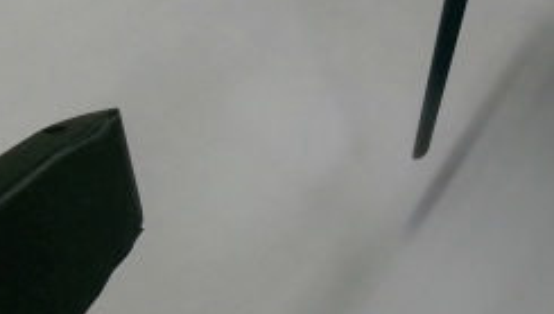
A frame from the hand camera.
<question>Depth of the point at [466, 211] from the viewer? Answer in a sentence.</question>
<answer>The depth is 19.9 cm.</answer>
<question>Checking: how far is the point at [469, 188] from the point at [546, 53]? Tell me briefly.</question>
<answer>Approximately 10.3 cm.</answer>
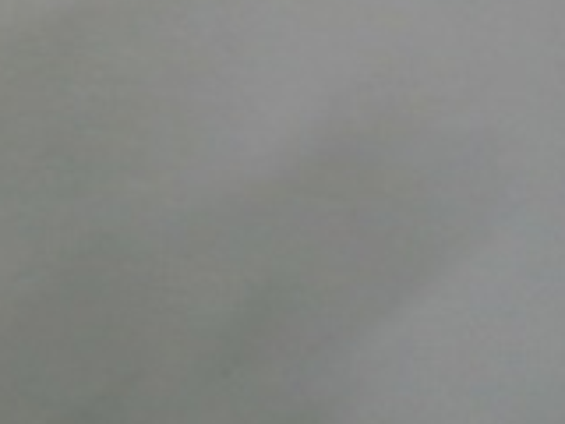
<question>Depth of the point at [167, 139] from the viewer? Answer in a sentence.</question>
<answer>The depth is 18.6 cm.</answer>
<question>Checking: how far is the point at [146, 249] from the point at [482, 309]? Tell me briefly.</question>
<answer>Approximately 7.8 cm.</answer>
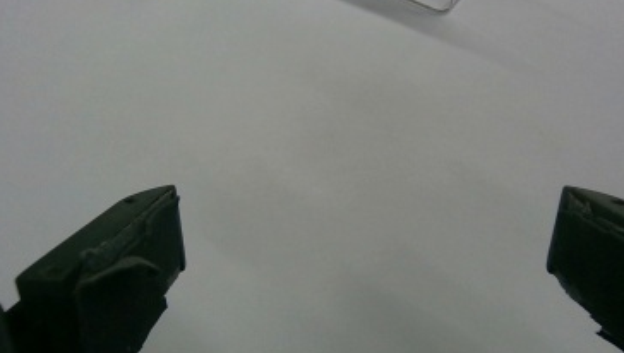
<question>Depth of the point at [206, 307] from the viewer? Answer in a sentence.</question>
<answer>The depth is 16.2 cm.</answer>
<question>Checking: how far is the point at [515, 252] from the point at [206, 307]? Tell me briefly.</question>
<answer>Approximately 13.9 cm.</answer>
